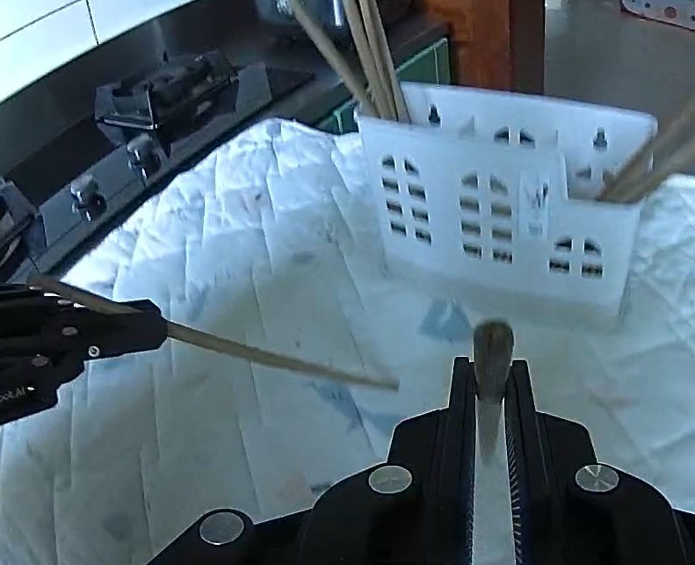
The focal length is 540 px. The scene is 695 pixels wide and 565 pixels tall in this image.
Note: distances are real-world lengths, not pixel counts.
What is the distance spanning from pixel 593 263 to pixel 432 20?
0.916m

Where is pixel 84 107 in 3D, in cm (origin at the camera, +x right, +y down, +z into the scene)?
(-55.9, -33.3, 98.0)

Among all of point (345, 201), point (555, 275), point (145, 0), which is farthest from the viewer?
point (145, 0)

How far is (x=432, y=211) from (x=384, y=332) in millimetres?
97

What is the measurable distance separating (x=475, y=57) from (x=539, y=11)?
246 millimetres

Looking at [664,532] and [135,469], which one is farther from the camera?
[135,469]

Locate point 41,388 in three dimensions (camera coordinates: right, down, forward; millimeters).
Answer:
(-119, 41, 181)

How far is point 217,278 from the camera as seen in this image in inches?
19.09

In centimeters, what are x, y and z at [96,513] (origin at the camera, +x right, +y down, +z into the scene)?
(-18.3, 15.8, 32.4)

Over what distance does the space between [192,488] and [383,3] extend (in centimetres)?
93.5

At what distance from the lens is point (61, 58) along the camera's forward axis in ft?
3.015

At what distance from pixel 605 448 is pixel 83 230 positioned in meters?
0.641

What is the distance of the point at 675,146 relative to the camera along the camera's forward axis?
0.728 ft

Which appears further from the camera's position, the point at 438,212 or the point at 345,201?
the point at 345,201

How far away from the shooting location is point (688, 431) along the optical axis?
27.8 cm

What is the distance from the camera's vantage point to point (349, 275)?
17.85 inches

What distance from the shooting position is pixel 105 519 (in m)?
0.320

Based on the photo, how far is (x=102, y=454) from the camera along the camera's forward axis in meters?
0.361

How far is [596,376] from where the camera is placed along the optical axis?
32.8 centimetres

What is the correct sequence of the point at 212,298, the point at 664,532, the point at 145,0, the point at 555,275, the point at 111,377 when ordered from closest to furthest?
the point at 664,532
the point at 555,275
the point at 111,377
the point at 212,298
the point at 145,0

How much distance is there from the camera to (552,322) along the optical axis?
14.56 inches

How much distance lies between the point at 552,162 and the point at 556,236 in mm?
56

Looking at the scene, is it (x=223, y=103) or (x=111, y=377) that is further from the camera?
(x=223, y=103)
